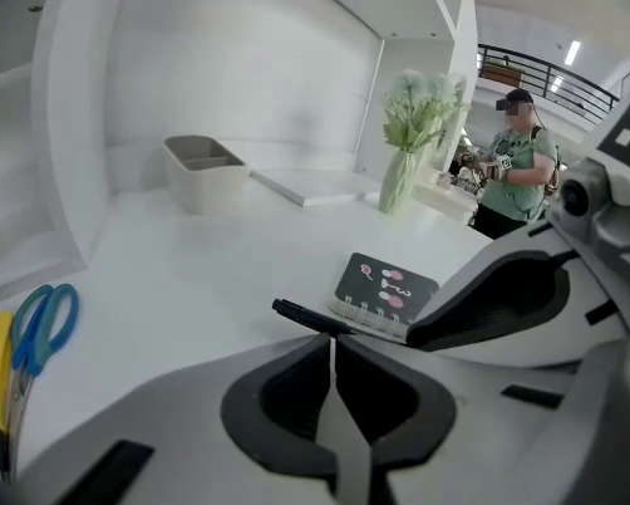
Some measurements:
the spot at pixel (259, 165) vs the spot at pixel (316, 173) nearer camera: spot at pixel (259, 165)
point-to-point distance the spot at pixel (272, 210)–the spot at pixel (259, 165) (cm): 21
point-to-point distance the spot at pixel (316, 173)–the spot at pixel (224, 160) (cm): 27
the spot at pixel (272, 210) depth estimate (cm): 28
line length the spot at pixel (308, 116) to the spot at pixel (441, 317) (cm): 54
viewer distance to the spot at pixel (308, 116) (cm): 44
